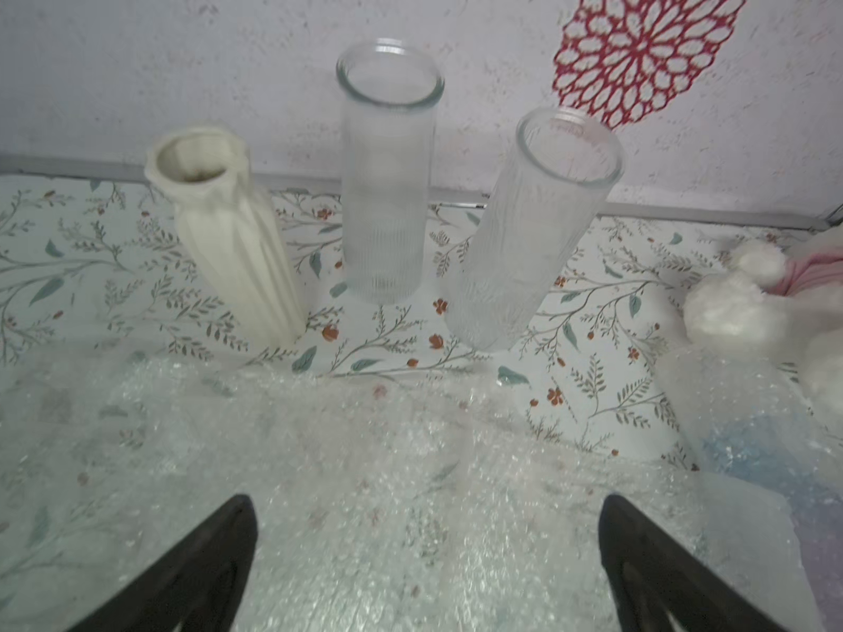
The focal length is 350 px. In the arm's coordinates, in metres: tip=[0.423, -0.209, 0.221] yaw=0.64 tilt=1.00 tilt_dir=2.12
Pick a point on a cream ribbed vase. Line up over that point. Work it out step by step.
Cream ribbed vase: pixel (229, 236)
Spot straight below the gripper: (396, 524)
Error right in the picture ≈ -0.107 m
Error up in the picture ≈ 0.134 m
Picture right, in the arm's axes = (cos(yaw), sin(yaw)) = (cos(0.64), sin(0.64)) = (0.802, 0.597)
Picture up, in the arm's axes = (-sin(yaw), cos(yaw)) = (-0.597, 0.802)
Move = error right × picture right + error up × picture up = -0.107 × (0.802, 0.597) + 0.134 × (-0.597, 0.802) = (-0.166, 0.044) m
Goal = tip + move = (0.423, -0.209) + (-0.166, 0.044) = (0.257, -0.165) m
Length of the move = √((-0.166)² + 0.044²) = 0.172 m
Already lined up (within 0.02 m)? 0.172 ≥ 0.02, so no
